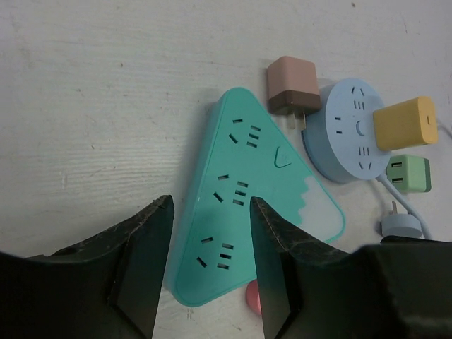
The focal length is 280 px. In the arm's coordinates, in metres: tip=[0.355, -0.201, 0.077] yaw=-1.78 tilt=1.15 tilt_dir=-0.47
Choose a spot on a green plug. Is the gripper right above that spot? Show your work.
Green plug: at (407, 171)
Spot straight below the gripper: (193, 205)
Gap right in the picture: about 0.255 m
Gap up in the picture: about 0.047 m
Picture right, in the arm's axes = (cos(yaw), sin(yaw)) = (cos(-1.78), sin(-1.78)) = (-0.208, -0.978)
Picture up, in the arm's axes = (-sin(yaw), cos(yaw)) = (0.978, -0.208)
Move = gap right * picture right + gap up * picture up = 0.255 * (-0.208, -0.978) + 0.047 * (0.978, -0.208) = (-0.007, -0.259) m
Goal = tip + move = (0.355, -0.201) + (-0.007, -0.259) = (0.348, -0.460) m
Length of the move = sqrt((-0.007)^2 + (-0.259)^2) = 0.259 m
Lined up (within 0.02 m)? 0.259 >= 0.02, so no
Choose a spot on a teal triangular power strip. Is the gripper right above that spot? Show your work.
Teal triangular power strip: at (248, 160)
Spot straight below the gripper: (193, 205)
Gap right in the picture: about 0.036 m
Gap up in the picture: about 0.031 m
Picture right, in the arm's axes = (cos(yaw), sin(yaw)) = (cos(-1.78), sin(-1.78)) = (-0.208, -0.978)
Picture up, in the arm's axes = (-sin(yaw), cos(yaw)) = (0.978, -0.208)
Move = gap right * picture right + gap up * picture up = 0.036 * (-0.208, -0.978) + 0.031 * (0.978, -0.208) = (0.023, -0.042) m
Goal = tip + move = (0.355, -0.201) + (0.023, -0.042) = (0.378, -0.243) m
Length of the move = sqrt(0.023^2 + (-0.042)^2) = 0.048 m
Lined up (within 0.02 m)? 0.048 >= 0.02, so no
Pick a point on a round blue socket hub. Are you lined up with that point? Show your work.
Round blue socket hub: at (342, 151)
Spot straight below the gripper: (193, 205)
Gap right in the picture: about 0.143 m
Gap up in the picture: about 0.053 m
Picture right, in the arm's axes = (cos(yaw), sin(yaw)) = (cos(-1.78), sin(-1.78)) = (-0.208, -0.978)
Picture up, in the arm's axes = (-sin(yaw), cos(yaw)) = (0.978, -0.208)
Move = gap right * picture right + gap up * picture up = 0.143 * (-0.208, -0.978) + 0.053 * (0.978, -0.208) = (0.022, -0.151) m
Goal = tip + move = (0.355, -0.201) + (0.022, -0.151) = (0.377, -0.352) m
Length of the move = sqrt(0.022^2 + (-0.151)^2) = 0.153 m
Lined up (within 0.02 m)? 0.153 >= 0.02, so no
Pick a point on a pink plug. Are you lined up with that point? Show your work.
Pink plug: at (253, 299)
Spot straight below the gripper: (193, 205)
Gap right in the picture: about 0.061 m
Gap up in the picture: about -0.067 m
Picture right, in the arm's axes = (cos(yaw), sin(yaw)) = (cos(-1.78), sin(-1.78)) = (-0.208, -0.978)
Picture up, in the arm's axes = (-sin(yaw), cos(yaw)) = (0.978, -0.208)
Move = gap right * picture right + gap up * picture up = 0.061 * (-0.208, -0.978) + (-0.067) * (0.978, -0.208) = (-0.078, -0.046) m
Goal = tip + move = (0.355, -0.201) + (-0.078, -0.046) = (0.277, -0.247) m
Length of the move = sqrt((-0.078)^2 + (-0.046)^2) = 0.091 m
Lined up (within 0.02 m)? 0.091 >= 0.02, so no
